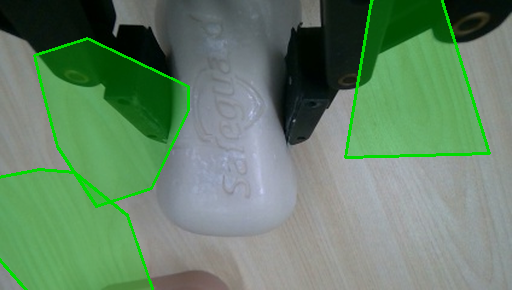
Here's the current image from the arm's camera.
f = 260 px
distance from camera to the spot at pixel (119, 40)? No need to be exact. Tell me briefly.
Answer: It's roughly 7 cm from the lens.
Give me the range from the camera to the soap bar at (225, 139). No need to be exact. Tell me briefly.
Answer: I'd estimate 8 cm.
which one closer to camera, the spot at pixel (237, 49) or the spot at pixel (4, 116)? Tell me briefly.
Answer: The spot at pixel (237, 49) is nearer.
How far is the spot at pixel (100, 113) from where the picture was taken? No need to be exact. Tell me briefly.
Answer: That's 15 cm.
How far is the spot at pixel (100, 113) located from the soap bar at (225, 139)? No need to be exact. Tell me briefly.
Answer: That's roughly 11 cm.
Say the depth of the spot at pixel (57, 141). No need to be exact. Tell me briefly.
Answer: Roughly 15 cm from the viewpoint.
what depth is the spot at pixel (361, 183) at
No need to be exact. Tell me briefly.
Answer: Looks like 14 cm.
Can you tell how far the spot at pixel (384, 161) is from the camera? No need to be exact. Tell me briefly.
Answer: 14 cm from the camera.
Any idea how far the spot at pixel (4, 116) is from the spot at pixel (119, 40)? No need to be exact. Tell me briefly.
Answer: They're about 14 cm apart.
